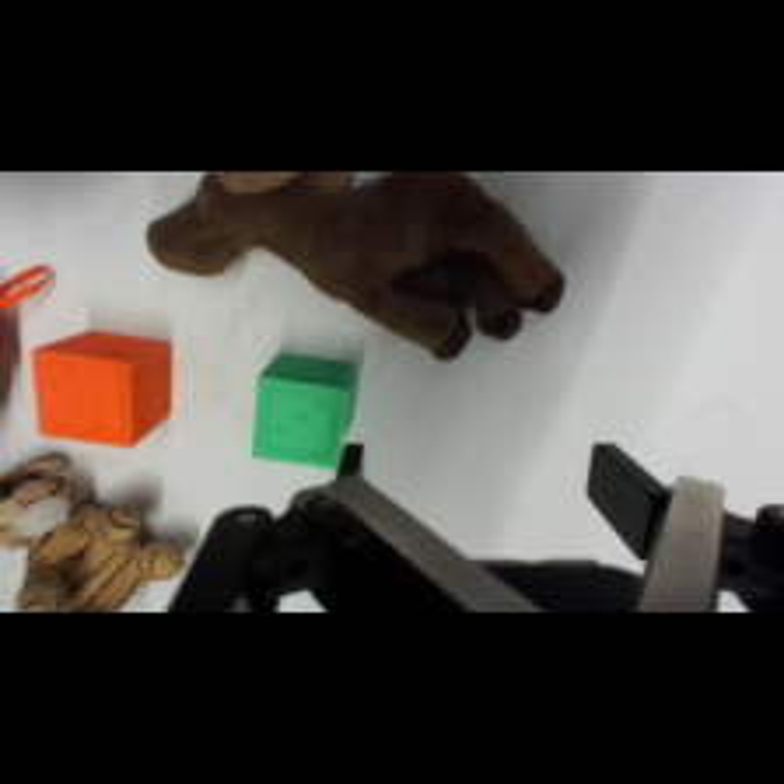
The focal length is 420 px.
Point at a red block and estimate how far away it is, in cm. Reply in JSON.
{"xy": [96, 386], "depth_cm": 24.7}
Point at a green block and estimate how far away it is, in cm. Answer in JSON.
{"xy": [306, 407], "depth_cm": 25.7}
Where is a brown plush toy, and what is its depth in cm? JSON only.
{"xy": [411, 250], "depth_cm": 22.7}
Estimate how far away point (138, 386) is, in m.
0.26
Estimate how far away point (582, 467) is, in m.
0.33
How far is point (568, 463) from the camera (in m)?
0.33
